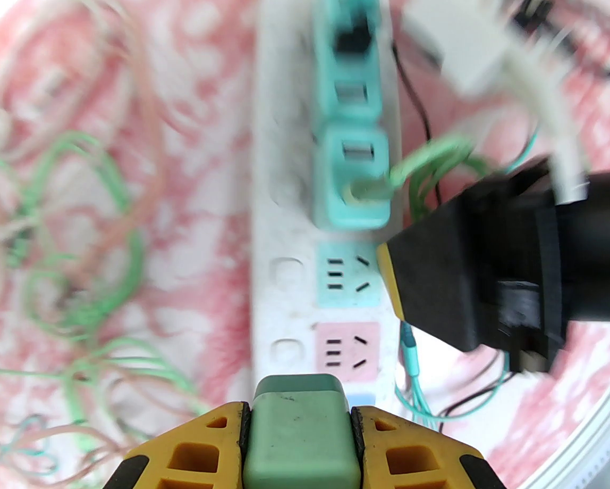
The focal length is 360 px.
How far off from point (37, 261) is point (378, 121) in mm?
242

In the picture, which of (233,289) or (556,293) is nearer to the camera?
(556,293)

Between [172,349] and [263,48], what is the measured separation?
18.8 centimetres

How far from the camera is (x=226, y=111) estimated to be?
0.205m

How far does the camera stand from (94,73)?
0.201 m

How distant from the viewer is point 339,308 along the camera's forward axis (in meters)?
0.181

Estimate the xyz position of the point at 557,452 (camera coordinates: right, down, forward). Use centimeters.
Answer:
(24.3, 19.8, 22.6)

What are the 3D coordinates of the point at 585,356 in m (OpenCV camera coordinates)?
(0.243, 0.097, 0.221)

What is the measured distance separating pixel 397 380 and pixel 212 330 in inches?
4.77

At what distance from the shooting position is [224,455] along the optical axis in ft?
0.214

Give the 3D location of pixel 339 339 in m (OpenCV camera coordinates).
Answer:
(0.018, 0.049, 0.182)

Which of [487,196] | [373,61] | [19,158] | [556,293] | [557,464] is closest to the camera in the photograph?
[556,293]

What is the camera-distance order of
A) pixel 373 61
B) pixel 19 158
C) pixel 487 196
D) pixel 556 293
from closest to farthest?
pixel 556 293 → pixel 487 196 → pixel 373 61 → pixel 19 158

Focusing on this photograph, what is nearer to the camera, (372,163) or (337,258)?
(372,163)

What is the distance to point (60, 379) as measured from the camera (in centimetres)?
20.8

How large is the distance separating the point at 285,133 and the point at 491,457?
286 millimetres

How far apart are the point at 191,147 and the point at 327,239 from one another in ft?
0.333

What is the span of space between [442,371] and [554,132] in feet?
0.579

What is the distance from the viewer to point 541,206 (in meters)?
0.077

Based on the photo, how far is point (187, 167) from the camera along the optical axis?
8.11 inches

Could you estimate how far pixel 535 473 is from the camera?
0.226 meters

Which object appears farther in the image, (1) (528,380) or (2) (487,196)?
(1) (528,380)

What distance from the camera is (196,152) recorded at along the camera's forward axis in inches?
8.10
